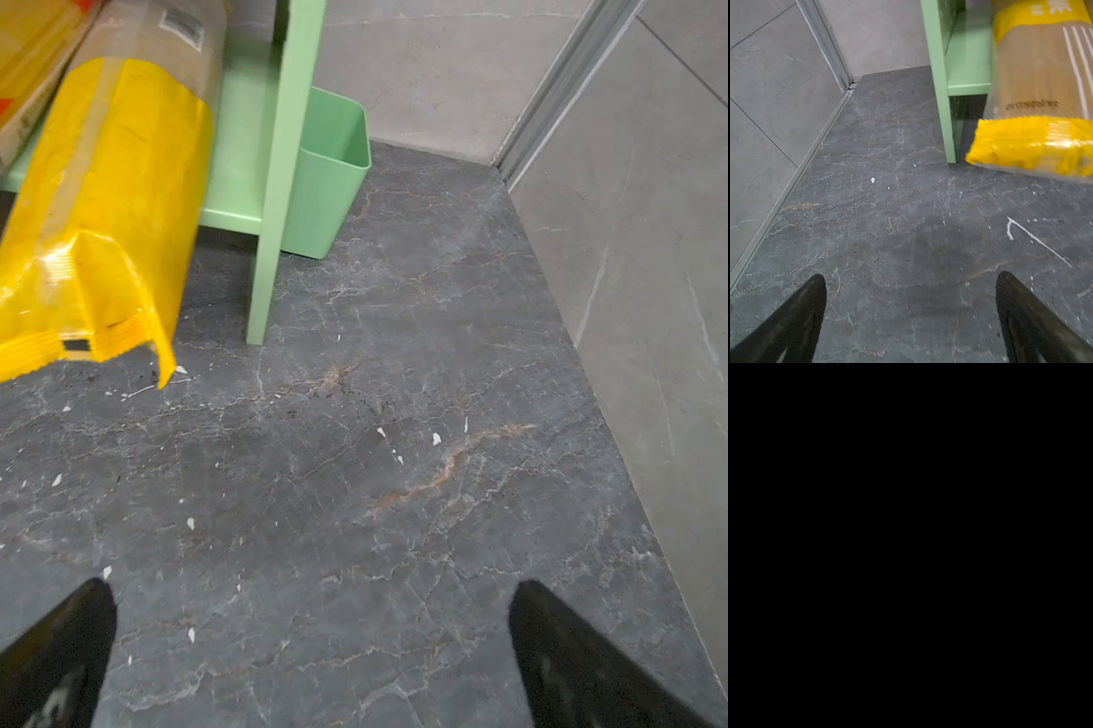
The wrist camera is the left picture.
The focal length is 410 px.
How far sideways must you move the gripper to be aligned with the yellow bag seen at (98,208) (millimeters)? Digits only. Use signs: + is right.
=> -79
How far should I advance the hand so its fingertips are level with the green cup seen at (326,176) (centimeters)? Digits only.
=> 27.5
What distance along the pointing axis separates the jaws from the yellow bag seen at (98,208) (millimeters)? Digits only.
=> 89
